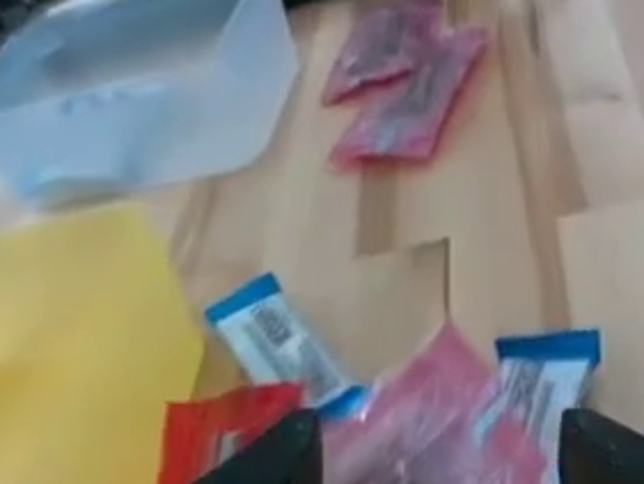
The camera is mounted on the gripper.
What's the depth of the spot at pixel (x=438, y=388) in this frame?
Roughly 218 mm.
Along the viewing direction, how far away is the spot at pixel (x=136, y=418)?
Roughly 297 mm.
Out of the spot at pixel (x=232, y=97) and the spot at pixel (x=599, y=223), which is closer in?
The spot at pixel (x=599, y=223).
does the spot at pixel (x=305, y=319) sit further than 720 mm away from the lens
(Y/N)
N.
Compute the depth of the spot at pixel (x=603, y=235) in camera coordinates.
Roughly 275 mm.
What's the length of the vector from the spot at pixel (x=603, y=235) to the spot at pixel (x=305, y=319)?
Roughly 121 mm.
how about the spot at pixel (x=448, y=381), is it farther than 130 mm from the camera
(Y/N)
Y.
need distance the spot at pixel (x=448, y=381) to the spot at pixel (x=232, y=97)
Roughly 220 mm.
